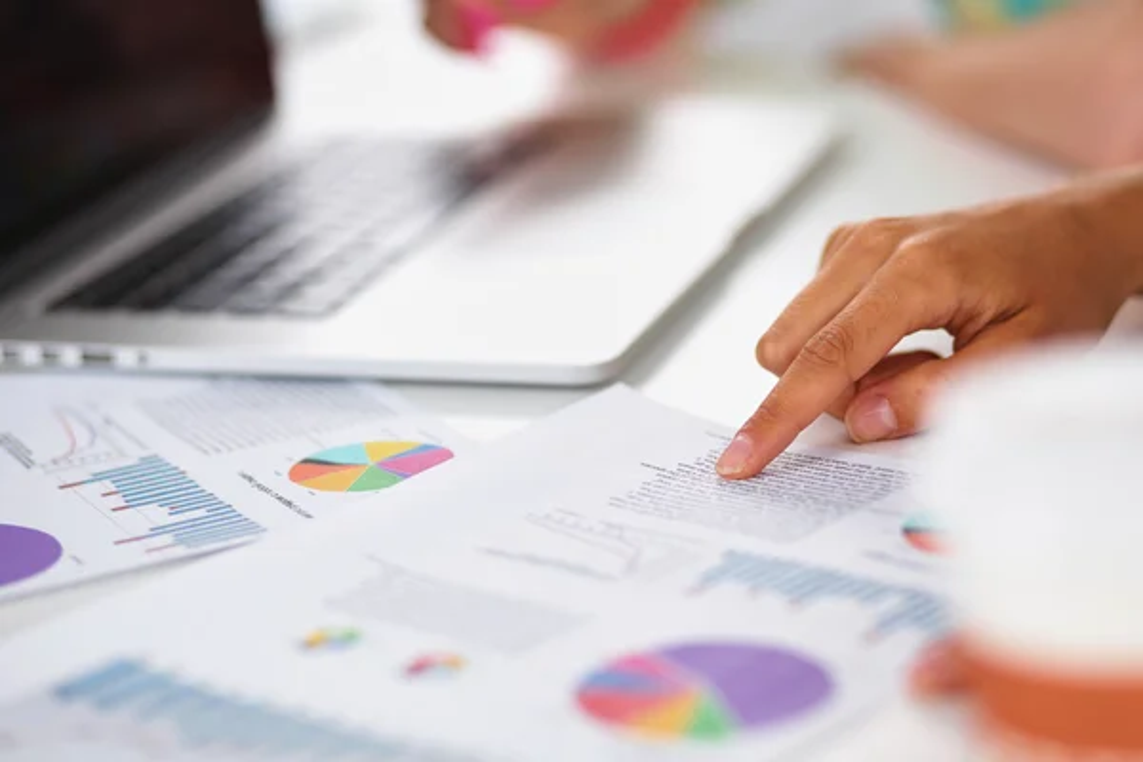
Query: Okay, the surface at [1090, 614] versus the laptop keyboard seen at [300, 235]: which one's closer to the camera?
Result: The surface at [1090, 614]
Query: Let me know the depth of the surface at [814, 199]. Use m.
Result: About 1.166 m
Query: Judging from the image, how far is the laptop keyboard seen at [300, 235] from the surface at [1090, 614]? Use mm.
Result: About 609 mm
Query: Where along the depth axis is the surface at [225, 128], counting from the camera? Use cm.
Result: About 130.3 cm
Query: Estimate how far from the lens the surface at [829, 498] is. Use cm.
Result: About 80.2 cm
